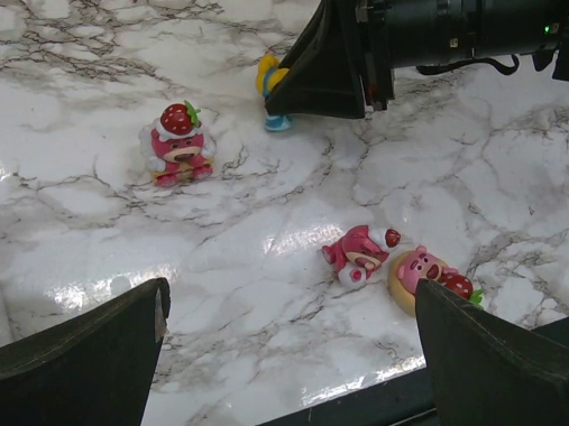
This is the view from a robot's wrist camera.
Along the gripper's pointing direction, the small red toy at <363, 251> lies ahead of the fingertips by 119 millimeters.
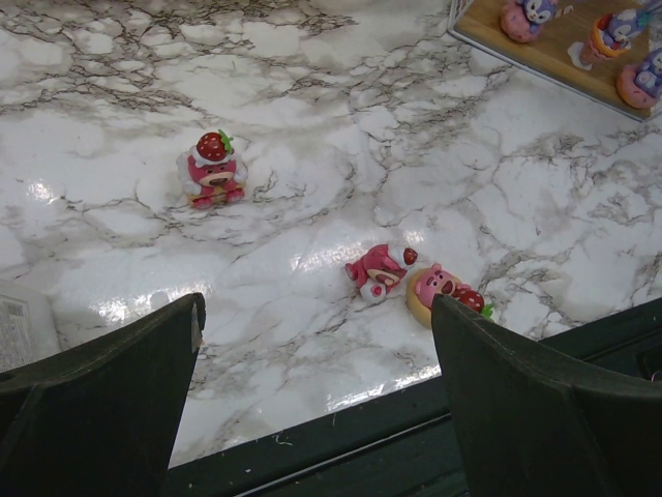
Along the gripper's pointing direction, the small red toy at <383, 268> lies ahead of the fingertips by 119 millimeters.
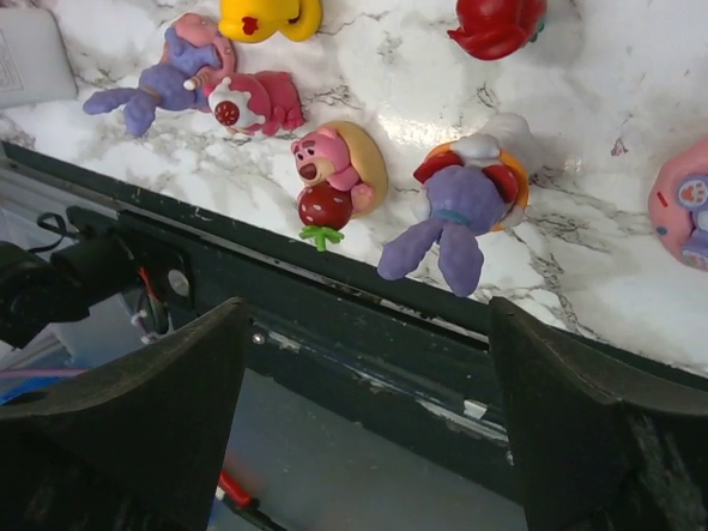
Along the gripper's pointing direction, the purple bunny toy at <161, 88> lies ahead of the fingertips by 183 millimeters.
